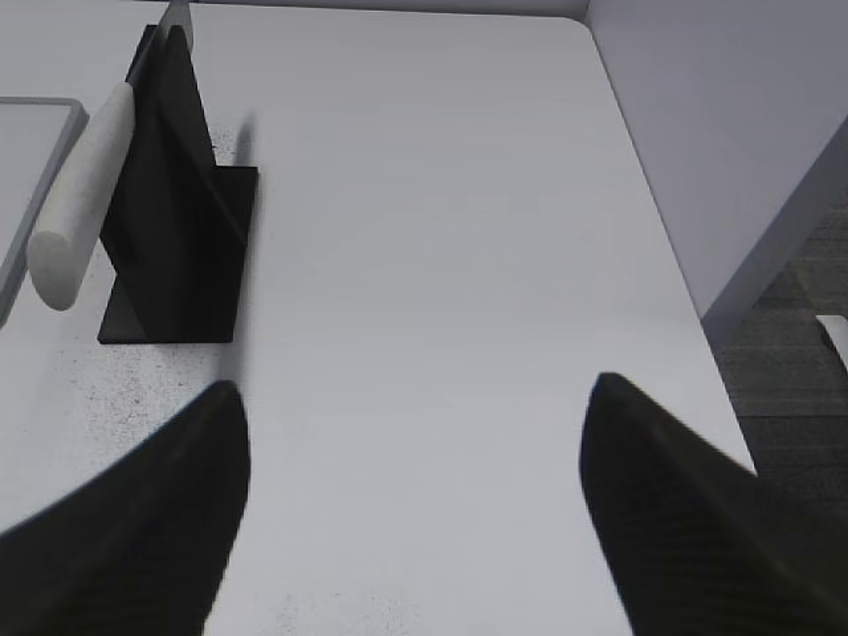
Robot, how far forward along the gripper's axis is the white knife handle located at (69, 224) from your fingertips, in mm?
151 mm.
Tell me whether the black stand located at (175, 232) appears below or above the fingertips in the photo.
Above.
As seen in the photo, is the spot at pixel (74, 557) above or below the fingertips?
Below.
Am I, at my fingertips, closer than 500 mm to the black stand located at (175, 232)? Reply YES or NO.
YES.
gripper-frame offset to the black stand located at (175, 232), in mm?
Left by 139 mm, down by 52 mm, forward by 268 mm.
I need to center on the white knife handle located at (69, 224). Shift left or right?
Left.
